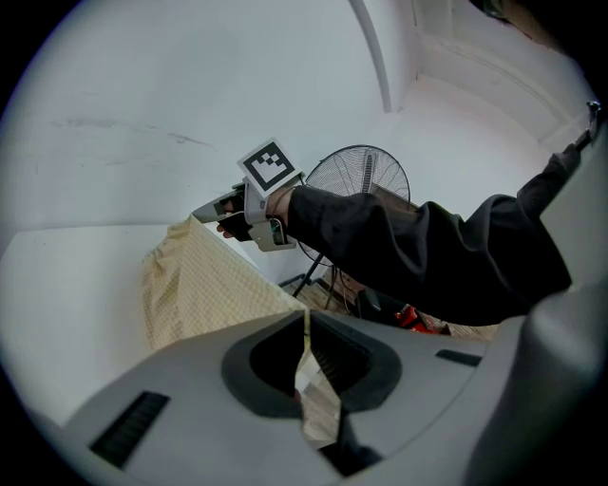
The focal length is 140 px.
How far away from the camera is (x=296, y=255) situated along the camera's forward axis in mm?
1294

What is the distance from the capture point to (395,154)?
1215mm

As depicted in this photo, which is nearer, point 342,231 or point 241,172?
point 342,231

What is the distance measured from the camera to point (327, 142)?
0.789m

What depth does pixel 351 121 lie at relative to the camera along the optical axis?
82.1 cm

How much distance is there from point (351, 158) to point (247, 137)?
0.497 meters

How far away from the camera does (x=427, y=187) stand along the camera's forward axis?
3.769 feet

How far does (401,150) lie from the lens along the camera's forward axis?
117.8 centimetres

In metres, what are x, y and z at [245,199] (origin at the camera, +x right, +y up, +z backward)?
(-0.080, 0.059, -0.183)

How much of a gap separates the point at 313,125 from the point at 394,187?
2.012 ft

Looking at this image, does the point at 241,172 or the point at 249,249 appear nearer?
the point at 241,172

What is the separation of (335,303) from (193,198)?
69.68 inches

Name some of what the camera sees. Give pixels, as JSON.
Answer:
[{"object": "pants", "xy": [204, 285]}]

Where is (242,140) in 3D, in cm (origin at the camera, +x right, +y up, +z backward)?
(-23.1, 38.4, -44.8)

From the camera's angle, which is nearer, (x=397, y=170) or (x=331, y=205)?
(x=331, y=205)

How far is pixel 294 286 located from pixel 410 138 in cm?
206.3

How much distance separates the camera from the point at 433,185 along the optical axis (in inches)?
43.76

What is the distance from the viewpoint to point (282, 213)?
0.210m
